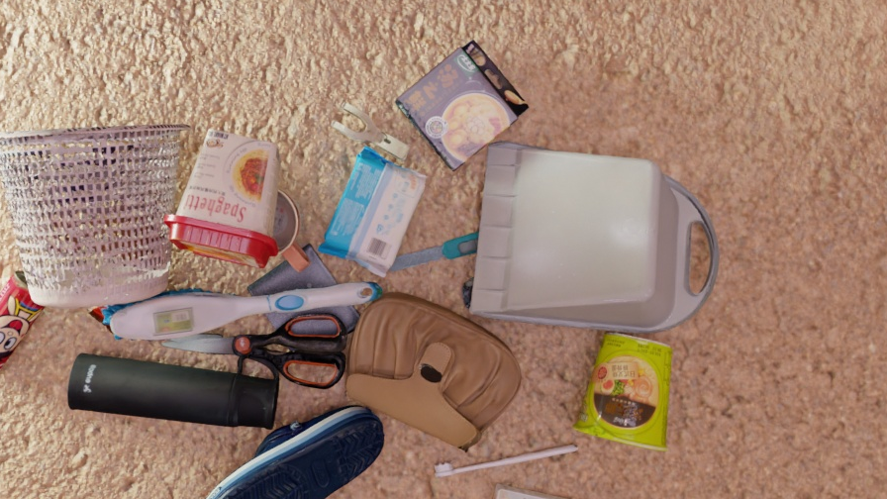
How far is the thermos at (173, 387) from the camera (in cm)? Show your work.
Opposite edges: (69, 380), (277, 403)
True size parallel to the image plane ~ 25.3 cm
Size in pixels = sqrt((277 - 69)**2 + (403 - 380)**2) = 209 px
Focal length ~ 910 px
Distance from the camera = focal length * true size / size in pixels = 910 * 25.3 / 209 = 110.2 cm
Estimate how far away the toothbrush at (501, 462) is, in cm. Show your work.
Opposite edges: (434, 471), (577, 450)
True size parallel to the image plane ~ 17.8 cm
Size in pixels = sqrt((577 - 434)**2 + (471 - 450)**2) = 145 px
Distance from the camera = focal length * true size / size in pixels = 910 * 17.8 / 145 = 111.7 cm
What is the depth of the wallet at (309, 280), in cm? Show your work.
Opposite edges: (302, 246), (355, 324)
True size parallel to the image plane ~ 11.6 cm
Size in pixels = sqrt((355 - 302)**2 + (324 - 246)**2) = 94 px
Distance from the camera = focal length * true size / size in pixels = 910 * 11.6 / 94 = 112.3 cm
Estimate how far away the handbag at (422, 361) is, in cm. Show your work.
Opposite edges: (352, 334), (511, 402)
True size parallel to the image plane ~ 20.5 cm
Size in pixels = sqrt((511 - 352)**2 + (402 - 334)**2) = 173 px
Distance from the camera = focal length * true size / size in pixels = 910 * 20.5 / 173 = 107.8 cm
